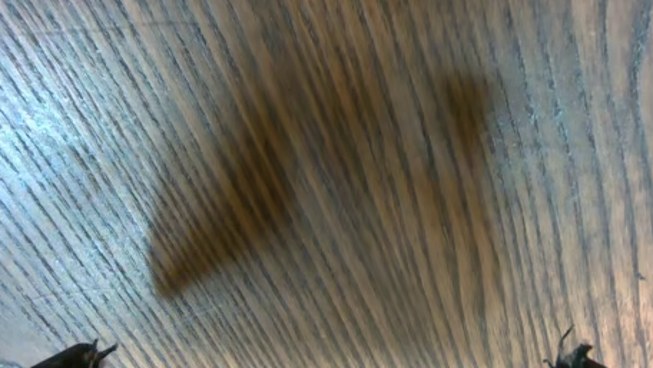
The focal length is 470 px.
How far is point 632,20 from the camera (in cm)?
9.0

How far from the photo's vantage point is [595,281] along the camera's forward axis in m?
0.112

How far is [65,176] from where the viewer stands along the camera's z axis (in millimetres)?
100

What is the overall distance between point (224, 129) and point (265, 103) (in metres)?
0.010

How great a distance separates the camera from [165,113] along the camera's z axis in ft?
0.314

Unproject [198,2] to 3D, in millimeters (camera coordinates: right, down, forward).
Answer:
(-24, -34, 88)

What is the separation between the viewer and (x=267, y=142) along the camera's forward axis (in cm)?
9.8

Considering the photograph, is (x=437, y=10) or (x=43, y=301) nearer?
(x=437, y=10)

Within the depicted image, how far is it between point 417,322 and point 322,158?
0.049 meters

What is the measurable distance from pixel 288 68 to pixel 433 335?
7.5 centimetres

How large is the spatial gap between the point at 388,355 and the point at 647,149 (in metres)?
0.078

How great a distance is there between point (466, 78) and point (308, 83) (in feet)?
0.103

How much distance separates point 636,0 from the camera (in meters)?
0.089

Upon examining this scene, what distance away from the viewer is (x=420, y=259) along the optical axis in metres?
0.109

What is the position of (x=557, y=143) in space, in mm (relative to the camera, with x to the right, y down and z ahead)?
(50, -9, 99)

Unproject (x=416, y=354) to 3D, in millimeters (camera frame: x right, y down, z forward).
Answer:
(23, 45, 119)

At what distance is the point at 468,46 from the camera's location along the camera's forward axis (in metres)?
0.092

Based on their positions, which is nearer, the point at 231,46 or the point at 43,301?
the point at 231,46

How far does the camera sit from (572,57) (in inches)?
3.64
